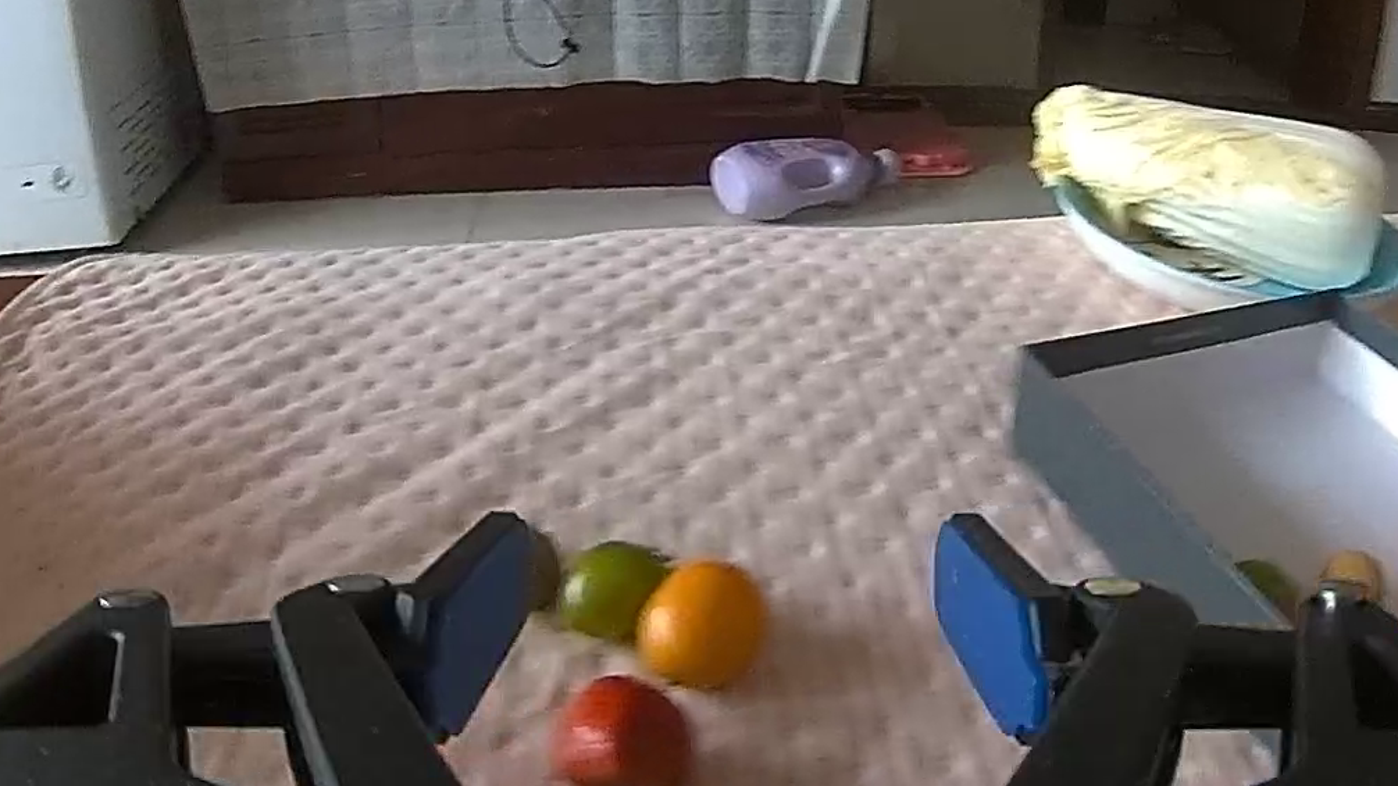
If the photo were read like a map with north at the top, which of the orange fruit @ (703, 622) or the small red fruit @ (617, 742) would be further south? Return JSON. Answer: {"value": "the small red fruit"}
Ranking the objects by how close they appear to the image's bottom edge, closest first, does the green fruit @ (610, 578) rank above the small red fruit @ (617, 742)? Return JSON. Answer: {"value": "no"}
